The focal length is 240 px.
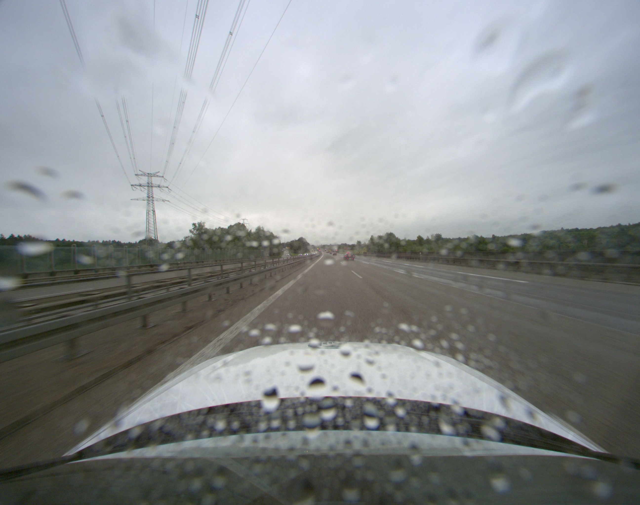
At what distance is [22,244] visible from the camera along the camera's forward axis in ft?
65.0

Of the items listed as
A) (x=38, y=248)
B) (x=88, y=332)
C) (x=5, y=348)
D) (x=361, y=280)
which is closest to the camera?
(x=5, y=348)

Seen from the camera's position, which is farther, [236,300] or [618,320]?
[236,300]

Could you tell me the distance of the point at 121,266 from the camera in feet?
96.0

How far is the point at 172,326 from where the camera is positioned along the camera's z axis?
16.5ft

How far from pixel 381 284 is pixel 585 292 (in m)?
7.19

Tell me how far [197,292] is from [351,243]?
127 ft

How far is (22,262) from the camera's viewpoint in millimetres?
19826

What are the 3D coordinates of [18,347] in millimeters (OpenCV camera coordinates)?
(-3310, 1032, 2592)

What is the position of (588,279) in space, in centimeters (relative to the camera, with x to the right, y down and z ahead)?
(1368, 145, 1240)

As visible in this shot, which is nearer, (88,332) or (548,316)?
(88,332)

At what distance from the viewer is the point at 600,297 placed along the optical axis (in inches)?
305

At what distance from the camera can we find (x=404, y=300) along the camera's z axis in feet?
25.0

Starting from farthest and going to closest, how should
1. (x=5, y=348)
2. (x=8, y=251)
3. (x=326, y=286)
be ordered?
(x=8, y=251)
(x=326, y=286)
(x=5, y=348)

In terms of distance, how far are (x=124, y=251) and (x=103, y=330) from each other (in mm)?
34195

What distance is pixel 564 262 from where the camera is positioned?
1445 cm

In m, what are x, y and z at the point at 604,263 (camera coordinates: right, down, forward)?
(15.69, 0.69, 13.42)

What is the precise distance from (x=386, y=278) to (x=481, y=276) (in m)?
5.73

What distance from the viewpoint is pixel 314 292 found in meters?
9.33

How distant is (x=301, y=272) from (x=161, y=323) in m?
15.1

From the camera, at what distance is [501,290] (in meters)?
9.46

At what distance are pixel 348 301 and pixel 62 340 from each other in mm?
6199
